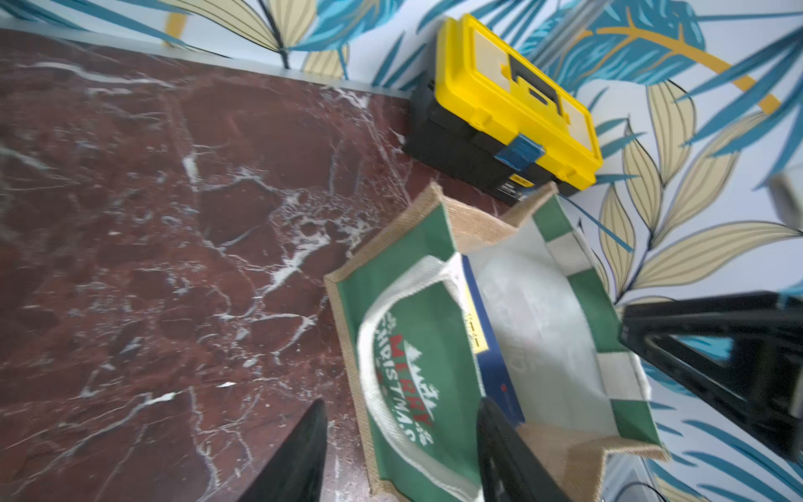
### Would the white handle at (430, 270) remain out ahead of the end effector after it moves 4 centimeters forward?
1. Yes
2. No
1

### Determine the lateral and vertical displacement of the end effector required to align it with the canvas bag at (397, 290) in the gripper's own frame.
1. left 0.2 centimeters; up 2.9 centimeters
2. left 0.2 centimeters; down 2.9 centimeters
2

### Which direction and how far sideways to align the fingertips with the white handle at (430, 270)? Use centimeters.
right 2.0 centimeters

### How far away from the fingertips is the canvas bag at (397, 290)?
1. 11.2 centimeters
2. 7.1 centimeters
1

